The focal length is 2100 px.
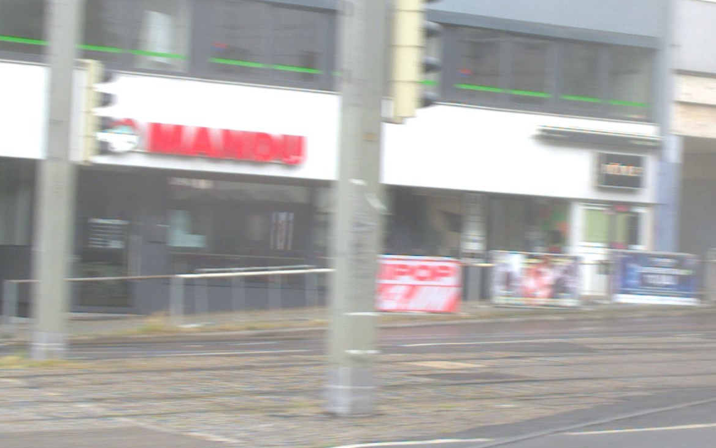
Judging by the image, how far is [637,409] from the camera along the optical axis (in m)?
16.6

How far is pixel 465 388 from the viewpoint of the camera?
1867 cm

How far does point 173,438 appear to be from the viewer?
1430 cm

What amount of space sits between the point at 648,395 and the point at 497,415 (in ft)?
6.74

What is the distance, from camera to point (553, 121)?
39.3 meters

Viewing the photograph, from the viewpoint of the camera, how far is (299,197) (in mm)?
38355

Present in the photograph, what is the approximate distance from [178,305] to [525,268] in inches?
246

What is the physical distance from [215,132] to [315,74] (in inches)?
269

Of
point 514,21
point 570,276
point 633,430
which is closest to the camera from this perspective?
point 633,430

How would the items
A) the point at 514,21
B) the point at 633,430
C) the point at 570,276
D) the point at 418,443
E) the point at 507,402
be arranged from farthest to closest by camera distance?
the point at 514,21 → the point at 570,276 → the point at 507,402 → the point at 633,430 → the point at 418,443

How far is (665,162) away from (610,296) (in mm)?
5365

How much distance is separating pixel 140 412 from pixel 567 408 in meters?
3.39

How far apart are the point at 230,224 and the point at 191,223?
4.56 meters

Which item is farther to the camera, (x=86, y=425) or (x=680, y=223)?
(x=680, y=223)

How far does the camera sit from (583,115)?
39632 mm

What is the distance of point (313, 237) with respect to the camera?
38.4 meters

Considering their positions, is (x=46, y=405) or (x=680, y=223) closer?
(x=46, y=405)

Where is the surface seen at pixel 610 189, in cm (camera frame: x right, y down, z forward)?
(480, -65, 3994)

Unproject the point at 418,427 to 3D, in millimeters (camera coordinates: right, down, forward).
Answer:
(440, 1458, 15161)

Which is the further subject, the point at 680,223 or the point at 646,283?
the point at 680,223

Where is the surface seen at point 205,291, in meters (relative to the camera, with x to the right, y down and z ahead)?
(-2.69, 1.18, 37.17)

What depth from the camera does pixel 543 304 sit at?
35404 millimetres

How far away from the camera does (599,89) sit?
1684 inches
